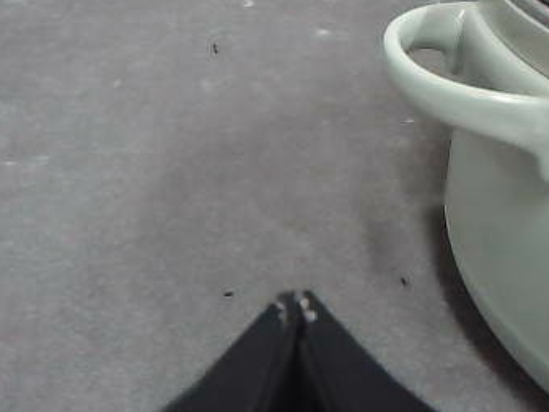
the spot at (163, 347) depth value (cm)	29.0
estimated depth of the spot at (209, 266) (cm)	32.6
the spot at (328, 262) depth from viewpoint (cm)	32.3
the spot at (199, 266) camera distance (cm)	32.6
the spot at (269, 152) camera range (cm)	39.6
the spot at (393, 235) camera distance (cm)	33.4
Distance (the spot at (209, 266), the spot at (199, 266)) (cm)	0.4
